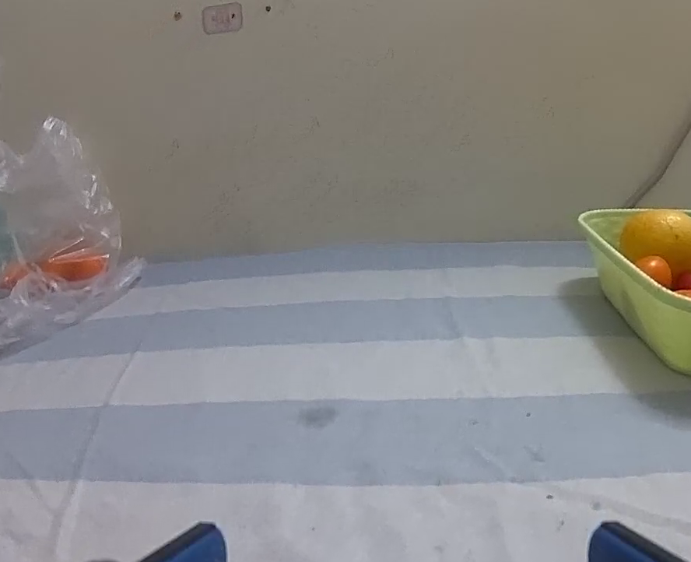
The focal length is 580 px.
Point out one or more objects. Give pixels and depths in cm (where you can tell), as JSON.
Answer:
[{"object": "blue-and-white striped cloth", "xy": [371, 436], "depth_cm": 27.5}, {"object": "crumpled clear plastic bag", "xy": [5, 241]}]

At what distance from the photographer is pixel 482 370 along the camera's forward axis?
31.6 centimetres

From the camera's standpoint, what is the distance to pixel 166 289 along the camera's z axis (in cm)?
48.0

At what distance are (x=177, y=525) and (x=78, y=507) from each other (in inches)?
2.37

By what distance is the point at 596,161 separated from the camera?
0.48m

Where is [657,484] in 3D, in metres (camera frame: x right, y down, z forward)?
(0.138, 0.087, 0.219)

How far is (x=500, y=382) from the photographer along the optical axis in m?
0.30

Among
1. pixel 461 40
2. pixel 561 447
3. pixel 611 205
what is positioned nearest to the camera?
pixel 561 447

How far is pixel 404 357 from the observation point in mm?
337

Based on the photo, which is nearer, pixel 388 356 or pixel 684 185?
pixel 388 356

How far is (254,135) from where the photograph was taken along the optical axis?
496mm

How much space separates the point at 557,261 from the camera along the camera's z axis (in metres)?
0.46

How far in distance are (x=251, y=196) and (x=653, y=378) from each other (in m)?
0.37

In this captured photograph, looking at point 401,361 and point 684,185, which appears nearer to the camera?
point 401,361

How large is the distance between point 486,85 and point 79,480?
16.49 inches

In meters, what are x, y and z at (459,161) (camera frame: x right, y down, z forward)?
(0.097, -0.107, 0.495)

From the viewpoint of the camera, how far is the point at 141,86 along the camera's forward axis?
47.8 centimetres

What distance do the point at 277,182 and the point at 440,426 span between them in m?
0.31
